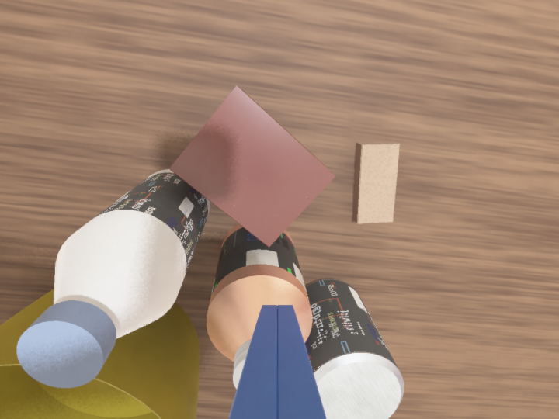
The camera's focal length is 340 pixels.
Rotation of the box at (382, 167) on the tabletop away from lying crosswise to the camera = 89 degrees
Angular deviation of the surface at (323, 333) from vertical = 0 degrees
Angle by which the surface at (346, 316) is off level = 90 degrees
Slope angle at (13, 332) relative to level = 85 degrees
